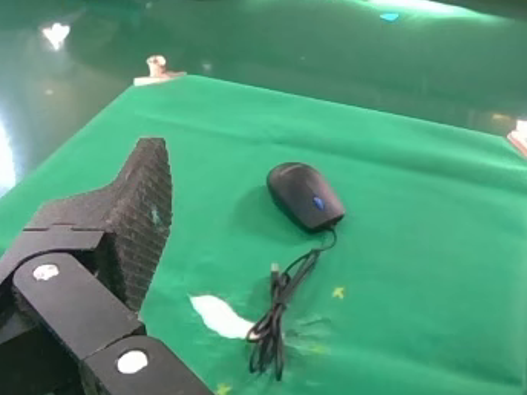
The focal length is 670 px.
width of the black mouse @ (307, 193)? Use a full sentence.
=> Edge to edge, the black mouse @ (307, 193) spans 6.6cm.
